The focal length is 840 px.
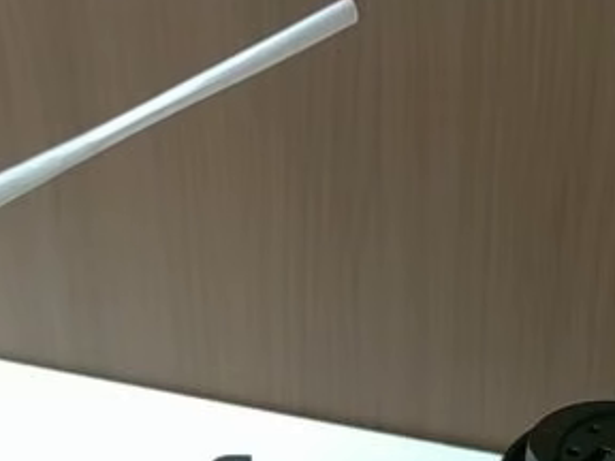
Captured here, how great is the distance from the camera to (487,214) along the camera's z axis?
1.404 feet

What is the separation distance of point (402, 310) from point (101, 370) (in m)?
0.218

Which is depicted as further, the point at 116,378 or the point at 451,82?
the point at 116,378

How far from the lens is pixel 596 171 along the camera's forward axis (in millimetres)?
400

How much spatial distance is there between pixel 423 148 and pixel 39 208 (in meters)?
0.253

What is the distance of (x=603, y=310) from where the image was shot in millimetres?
419

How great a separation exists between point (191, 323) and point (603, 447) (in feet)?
0.994

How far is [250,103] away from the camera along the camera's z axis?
46.2cm

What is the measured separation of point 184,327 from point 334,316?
102mm

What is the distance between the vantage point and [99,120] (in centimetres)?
50.3

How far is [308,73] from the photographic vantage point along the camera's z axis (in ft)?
1.456

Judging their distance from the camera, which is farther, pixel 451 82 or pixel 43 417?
pixel 43 417

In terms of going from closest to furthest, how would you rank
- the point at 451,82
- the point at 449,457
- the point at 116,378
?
the point at 451,82 < the point at 449,457 < the point at 116,378

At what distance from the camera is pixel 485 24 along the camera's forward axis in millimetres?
401

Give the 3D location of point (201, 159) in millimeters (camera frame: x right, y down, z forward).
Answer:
(-59, -40, 484)

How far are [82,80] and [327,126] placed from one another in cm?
15.1

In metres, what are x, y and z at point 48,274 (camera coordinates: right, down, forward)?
(-0.167, 0.029, 0.555)

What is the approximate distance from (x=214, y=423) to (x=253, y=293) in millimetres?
83

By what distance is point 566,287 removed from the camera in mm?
423

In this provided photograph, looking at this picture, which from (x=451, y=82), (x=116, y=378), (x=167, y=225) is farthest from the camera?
(x=116, y=378)

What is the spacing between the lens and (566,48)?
0.390 m

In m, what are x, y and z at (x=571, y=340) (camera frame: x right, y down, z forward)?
(0.139, 0.058, 0.430)

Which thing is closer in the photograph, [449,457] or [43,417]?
[449,457]
